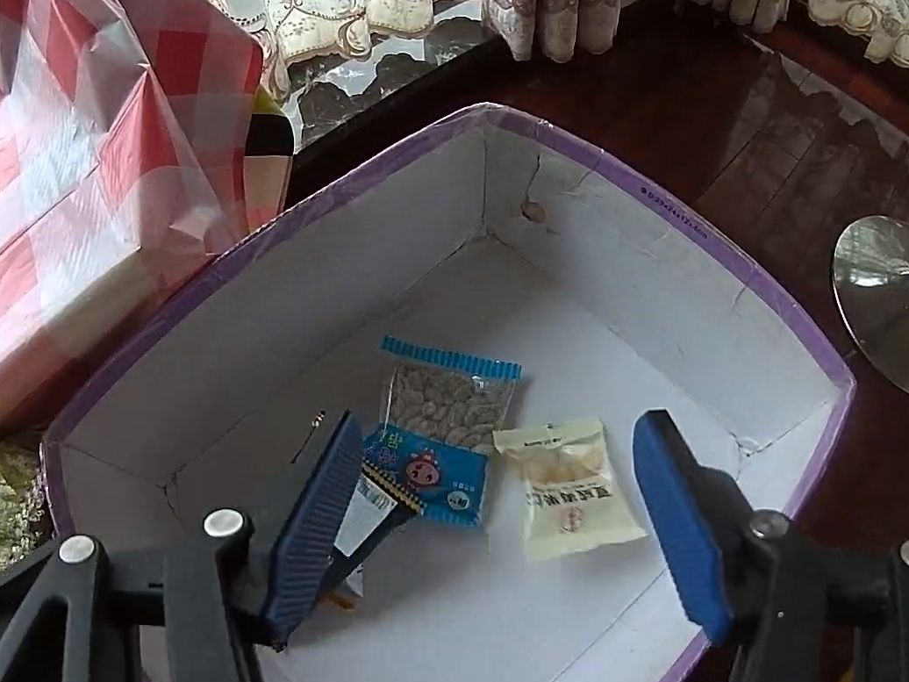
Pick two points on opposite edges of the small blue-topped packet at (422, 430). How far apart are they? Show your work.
Physical size ≈ 6.2 cm
Endpoints: (381, 422), (492, 445)
Apparent size = √((492 − 381)² + (445 − 422)²) = 113 px
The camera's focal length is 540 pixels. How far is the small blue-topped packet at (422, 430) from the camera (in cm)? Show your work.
Distance from the camera = focal length × physical size / apparent size = 540 × 6.2 / 113 = 29.6 cm
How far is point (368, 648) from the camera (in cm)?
23.2
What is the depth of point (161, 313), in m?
0.22
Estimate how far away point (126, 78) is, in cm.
22.5
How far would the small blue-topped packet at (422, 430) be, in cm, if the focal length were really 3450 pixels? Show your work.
Distance from the camera = focal length × physical size / apparent size = 3450 × 6.2 / 113 = 189.3 cm
